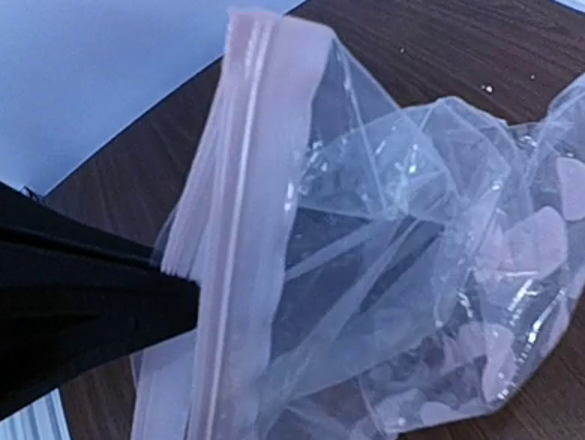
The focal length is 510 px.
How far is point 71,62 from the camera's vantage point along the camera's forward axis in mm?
655

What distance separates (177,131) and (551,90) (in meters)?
0.439

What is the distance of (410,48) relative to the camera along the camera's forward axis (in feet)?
1.810

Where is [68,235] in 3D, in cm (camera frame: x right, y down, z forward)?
(-5.1, 0.3, 10.8)

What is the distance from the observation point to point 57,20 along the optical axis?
0.611 m

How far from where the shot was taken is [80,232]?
4.36 inches

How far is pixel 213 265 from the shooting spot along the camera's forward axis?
106 millimetres

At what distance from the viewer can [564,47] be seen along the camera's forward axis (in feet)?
1.518

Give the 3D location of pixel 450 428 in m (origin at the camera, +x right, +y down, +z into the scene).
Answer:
(0.104, 0.136, 0.303)

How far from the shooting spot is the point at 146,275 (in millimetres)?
112

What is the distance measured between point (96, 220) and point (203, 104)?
200 mm

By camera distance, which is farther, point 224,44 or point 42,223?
point 224,44

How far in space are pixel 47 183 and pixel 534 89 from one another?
0.688m

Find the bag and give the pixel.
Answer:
[390,295]

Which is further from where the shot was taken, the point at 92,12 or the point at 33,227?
the point at 92,12

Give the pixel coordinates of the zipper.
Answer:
(213, 242)

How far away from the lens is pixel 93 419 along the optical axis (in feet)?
1.378

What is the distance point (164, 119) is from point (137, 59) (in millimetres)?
121

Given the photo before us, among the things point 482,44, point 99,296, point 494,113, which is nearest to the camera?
point 99,296
